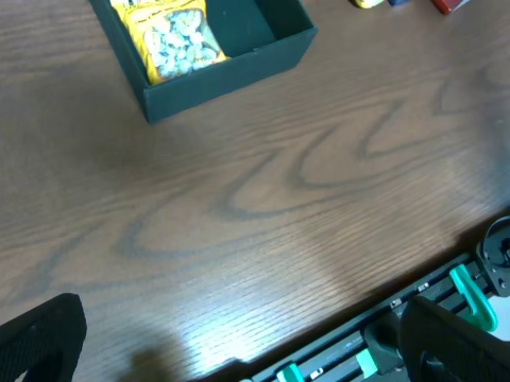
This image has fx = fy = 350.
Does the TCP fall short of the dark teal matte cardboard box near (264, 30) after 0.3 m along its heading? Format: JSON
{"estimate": true}

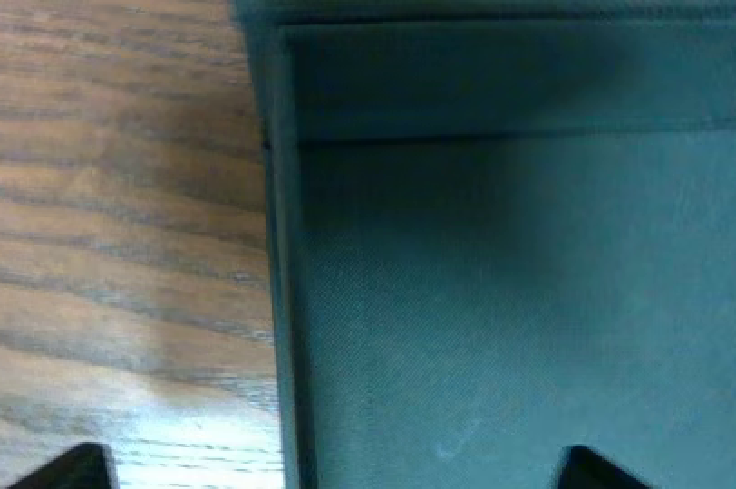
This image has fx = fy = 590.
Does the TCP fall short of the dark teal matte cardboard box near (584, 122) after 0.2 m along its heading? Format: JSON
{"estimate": false}

